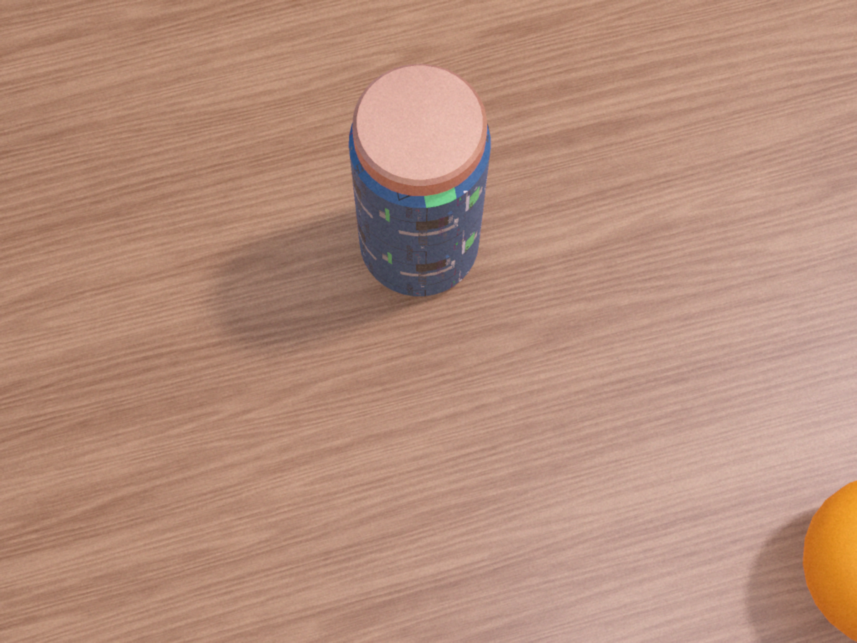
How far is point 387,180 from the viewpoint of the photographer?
573 mm

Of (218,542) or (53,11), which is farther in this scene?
(53,11)

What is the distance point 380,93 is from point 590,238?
0.181 m

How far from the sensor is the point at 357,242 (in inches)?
28.11

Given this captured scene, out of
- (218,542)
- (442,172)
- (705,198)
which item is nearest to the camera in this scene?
(442,172)

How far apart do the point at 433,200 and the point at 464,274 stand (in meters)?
0.118

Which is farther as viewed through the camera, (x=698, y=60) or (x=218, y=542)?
(x=698, y=60)

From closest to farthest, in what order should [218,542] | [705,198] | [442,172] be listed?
[442,172] < [218,542] < [705,198]

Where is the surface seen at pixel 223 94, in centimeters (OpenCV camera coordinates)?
(-11.4, -12.6, 74.1)

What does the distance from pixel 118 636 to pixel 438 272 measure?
0.237 metres

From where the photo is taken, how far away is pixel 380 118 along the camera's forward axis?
57.7 centimetres

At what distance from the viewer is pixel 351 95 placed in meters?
0.741

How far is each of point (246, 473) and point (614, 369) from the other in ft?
0.645

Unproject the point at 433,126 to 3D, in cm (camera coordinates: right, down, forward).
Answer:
(0.2, -8.4, 57.6)

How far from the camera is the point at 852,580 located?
597 mm

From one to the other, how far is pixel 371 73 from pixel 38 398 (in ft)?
0.829

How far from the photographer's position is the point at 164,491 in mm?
671

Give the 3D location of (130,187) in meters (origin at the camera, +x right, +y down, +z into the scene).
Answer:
(-0.161, -0.073, 0.723)

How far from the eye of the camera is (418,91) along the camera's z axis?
581 millimetres

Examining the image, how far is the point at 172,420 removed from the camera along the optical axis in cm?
68.3

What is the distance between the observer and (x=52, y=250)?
2.333 ft

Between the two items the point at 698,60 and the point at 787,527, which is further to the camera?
the point at 698,60

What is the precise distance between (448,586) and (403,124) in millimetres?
232
